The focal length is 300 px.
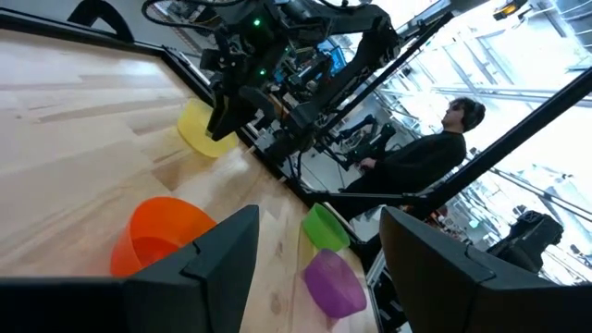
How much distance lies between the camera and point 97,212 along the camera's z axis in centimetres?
27.6

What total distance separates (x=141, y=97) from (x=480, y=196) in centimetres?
482.3

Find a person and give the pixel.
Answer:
(429, 152)

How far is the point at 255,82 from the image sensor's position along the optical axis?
0.45 meters

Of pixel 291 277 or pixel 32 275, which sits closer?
pixel 32 275

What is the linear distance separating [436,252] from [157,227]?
296mm

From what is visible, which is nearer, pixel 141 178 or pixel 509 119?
pixel 141 178

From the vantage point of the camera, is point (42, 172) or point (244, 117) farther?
point (244, 117)

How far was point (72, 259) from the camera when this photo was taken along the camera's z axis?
0.23 m

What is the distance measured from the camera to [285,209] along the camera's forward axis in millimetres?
647

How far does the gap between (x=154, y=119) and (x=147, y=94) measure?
0.07m

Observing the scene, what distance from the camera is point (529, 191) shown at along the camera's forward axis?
13.204 ft

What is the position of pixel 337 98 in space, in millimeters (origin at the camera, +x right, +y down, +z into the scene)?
(80, -144, 612)

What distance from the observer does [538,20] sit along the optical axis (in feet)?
9.95

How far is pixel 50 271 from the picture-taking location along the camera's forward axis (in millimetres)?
212

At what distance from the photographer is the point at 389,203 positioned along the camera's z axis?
2.561ft

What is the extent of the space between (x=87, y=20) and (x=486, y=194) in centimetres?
489.8

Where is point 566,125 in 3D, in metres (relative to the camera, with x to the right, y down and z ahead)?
(3.085, -0.504, 3.403)
